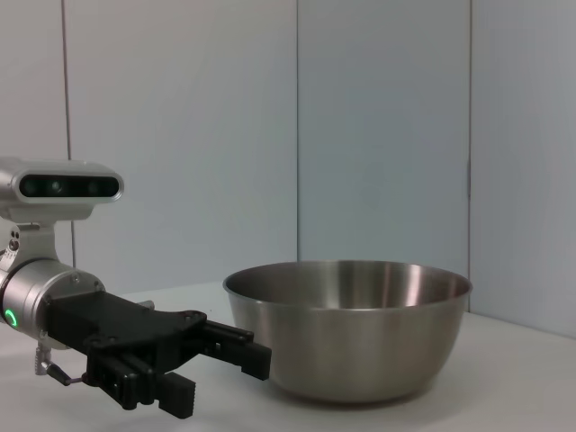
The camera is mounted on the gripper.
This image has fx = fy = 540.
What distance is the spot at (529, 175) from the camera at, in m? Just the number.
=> 0.642
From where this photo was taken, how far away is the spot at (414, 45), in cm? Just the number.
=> 77.9
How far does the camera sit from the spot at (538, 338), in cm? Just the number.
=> 62.0
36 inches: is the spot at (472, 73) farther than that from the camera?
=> nope
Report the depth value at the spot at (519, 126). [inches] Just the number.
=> 25.5
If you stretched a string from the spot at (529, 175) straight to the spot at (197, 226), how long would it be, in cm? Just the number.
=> 53.6
